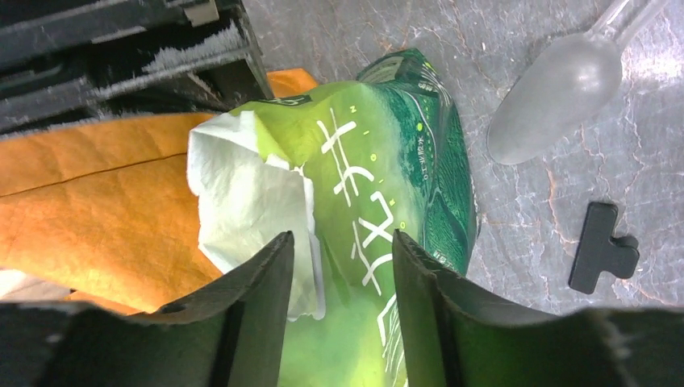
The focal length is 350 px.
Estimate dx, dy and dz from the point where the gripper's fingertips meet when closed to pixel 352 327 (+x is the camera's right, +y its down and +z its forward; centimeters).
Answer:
(0.4, 4.6, 1.8)

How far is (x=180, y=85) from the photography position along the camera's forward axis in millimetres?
146

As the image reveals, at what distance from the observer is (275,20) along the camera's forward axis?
13.32 inches

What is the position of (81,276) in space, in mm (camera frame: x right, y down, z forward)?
(-160, 49, 208)

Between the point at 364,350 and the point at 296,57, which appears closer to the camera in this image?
the point at 364,350

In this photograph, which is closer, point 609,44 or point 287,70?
point 609,44

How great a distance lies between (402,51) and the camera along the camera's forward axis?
298mm

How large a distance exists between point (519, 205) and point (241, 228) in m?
0.28

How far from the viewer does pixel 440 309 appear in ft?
0.25

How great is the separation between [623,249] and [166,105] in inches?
14.66

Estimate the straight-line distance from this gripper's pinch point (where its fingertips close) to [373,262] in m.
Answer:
0.03

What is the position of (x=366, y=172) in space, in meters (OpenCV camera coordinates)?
(0.010, -0.011, 0.174)

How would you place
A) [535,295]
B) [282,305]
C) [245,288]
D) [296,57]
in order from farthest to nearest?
[535,295] > [296,57] > [282,305] > [245,288]

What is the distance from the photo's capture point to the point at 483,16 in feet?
0.91

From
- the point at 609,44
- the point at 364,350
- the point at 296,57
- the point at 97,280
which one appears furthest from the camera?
the point at 296,57

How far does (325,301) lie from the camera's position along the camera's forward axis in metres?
0.15

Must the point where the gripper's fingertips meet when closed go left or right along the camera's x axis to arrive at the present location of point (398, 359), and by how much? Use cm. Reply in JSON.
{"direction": "right", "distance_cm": 3.1}

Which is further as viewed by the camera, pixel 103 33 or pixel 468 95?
pixel 468 95

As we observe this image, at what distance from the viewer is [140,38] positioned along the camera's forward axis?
12.0 centimetres

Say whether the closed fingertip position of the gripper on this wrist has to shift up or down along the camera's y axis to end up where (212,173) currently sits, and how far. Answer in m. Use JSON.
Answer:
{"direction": "up", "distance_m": 0.028}

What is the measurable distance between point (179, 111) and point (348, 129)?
0.08 m

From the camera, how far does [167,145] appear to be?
27.4cm

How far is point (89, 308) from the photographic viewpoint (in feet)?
0.11

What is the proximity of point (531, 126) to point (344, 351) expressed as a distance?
0.23 meters

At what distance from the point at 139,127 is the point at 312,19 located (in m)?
0.18

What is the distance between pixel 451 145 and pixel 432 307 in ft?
0.68

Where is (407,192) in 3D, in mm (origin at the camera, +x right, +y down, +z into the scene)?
(34, -1, 196)
